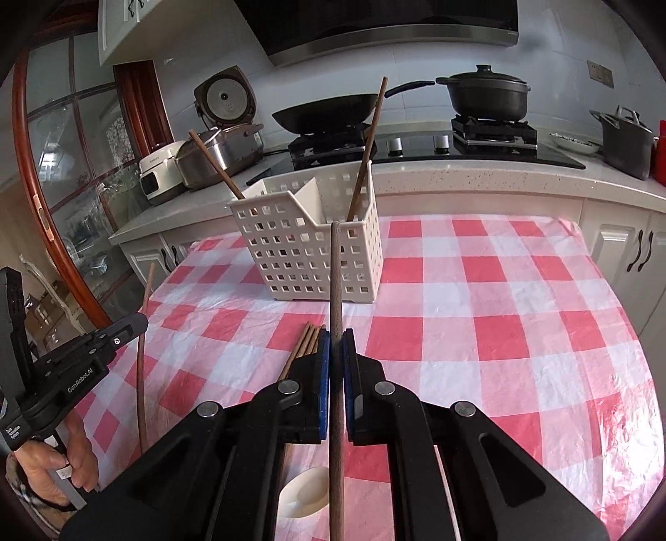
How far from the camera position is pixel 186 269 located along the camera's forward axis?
1.637ft

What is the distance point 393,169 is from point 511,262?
9.77 inches

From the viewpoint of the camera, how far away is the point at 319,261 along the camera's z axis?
279 millimetres

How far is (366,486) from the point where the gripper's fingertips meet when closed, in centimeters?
12.3

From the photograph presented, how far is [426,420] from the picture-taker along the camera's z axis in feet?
0.207

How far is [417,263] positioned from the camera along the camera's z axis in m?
0.344

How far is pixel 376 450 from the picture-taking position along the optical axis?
165 millimetres

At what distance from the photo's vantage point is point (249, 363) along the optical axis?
0.871 feet

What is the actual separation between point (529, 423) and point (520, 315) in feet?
0.415

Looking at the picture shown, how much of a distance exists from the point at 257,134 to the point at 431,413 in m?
1.017

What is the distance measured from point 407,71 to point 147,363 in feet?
3.627

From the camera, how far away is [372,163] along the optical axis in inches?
18.73

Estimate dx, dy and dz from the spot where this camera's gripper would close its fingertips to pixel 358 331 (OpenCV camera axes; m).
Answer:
(0.024, 0.023, 0.143)

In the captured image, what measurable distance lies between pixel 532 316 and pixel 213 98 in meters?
1.211

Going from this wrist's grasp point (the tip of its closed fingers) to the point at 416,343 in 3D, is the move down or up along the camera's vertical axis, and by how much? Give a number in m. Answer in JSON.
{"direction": "down", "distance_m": 0.031}

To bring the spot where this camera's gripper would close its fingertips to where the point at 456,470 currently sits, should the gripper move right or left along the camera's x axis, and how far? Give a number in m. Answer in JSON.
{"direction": "right", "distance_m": 0.034}

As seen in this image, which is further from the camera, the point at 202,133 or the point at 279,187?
the point at 202,133

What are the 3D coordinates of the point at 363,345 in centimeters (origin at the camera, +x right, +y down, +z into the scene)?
(3.0, 7.1, 25.5)

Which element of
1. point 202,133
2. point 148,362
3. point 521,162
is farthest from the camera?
point 202,133

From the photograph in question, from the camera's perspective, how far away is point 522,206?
0.374 meters

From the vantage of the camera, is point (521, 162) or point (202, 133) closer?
point (521, 162)

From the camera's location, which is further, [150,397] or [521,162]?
[521,162]

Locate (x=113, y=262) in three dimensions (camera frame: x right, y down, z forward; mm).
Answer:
(-1129, -68, 952)

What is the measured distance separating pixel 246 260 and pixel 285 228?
0.231 meters

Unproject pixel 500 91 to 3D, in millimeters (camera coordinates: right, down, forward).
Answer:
(384, -427, 385)

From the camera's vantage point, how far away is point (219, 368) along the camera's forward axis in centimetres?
26.6

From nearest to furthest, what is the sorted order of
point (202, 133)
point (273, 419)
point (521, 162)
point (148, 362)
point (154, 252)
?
1. point (273, 419)
2. point (148, 362)
3. point (521, 162)
4. point (202, 133)
5. point (154, 252)
